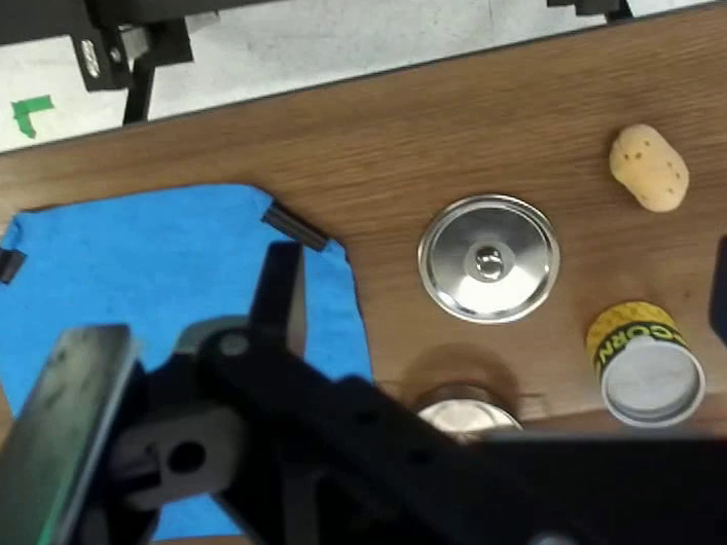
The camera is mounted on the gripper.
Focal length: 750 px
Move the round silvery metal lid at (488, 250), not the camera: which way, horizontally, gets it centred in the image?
left
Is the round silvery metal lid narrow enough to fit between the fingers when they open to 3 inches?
nope
